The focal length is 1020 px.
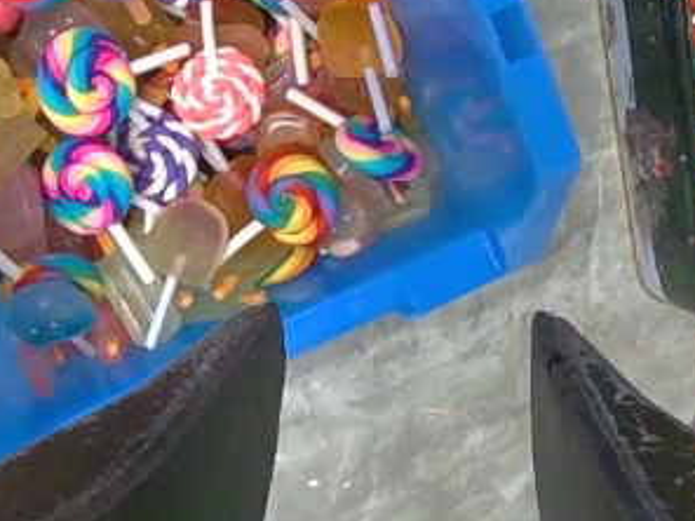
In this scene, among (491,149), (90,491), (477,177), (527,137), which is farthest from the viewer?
(477,177)

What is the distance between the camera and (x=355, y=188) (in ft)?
0.918

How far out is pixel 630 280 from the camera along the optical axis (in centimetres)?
34.5

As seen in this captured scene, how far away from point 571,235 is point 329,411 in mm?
99

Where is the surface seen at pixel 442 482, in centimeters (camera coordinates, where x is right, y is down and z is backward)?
(3.3, 7.5, -34.6)

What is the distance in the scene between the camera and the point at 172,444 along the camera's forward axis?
0.316 ft

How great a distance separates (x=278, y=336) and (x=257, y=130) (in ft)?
0.470

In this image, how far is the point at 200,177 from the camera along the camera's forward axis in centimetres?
28.9

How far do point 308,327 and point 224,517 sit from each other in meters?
0.153

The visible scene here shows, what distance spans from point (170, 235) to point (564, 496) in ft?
0.604

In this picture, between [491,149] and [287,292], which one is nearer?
[491,149]

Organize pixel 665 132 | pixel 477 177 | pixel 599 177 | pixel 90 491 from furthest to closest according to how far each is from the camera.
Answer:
1. pixel 599 177
2. pixel 665 132
3. pixel 477 177
4. pixel 90 491

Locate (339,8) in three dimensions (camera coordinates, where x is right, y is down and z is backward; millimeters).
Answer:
(-2, -65, -261)

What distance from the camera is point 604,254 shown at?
341 millimetres

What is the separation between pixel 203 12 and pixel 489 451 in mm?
175

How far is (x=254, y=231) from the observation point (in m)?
0.284

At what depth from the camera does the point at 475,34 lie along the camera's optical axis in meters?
0.211

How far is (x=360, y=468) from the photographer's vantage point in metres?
0.340

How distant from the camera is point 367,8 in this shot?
0.255 m

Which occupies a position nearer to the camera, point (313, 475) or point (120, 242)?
point (120, 242)

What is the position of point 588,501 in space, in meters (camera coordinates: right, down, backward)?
(0.023, 0.023, -0.095)

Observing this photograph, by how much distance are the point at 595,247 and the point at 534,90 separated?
0.141 m

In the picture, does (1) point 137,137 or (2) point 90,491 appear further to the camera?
(1) point 137,137
